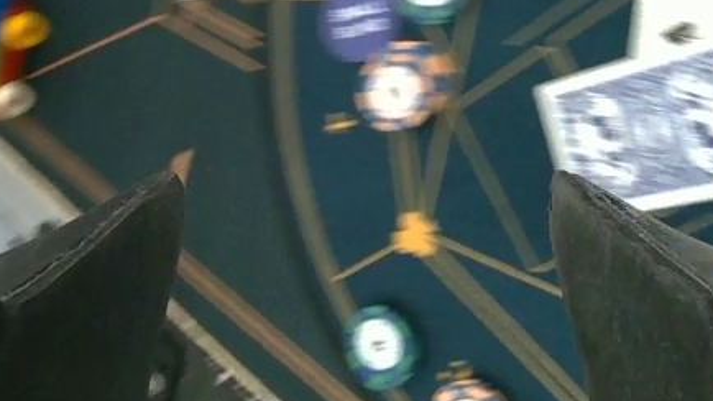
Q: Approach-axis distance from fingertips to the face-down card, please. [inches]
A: 4.5 inches
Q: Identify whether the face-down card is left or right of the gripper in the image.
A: right
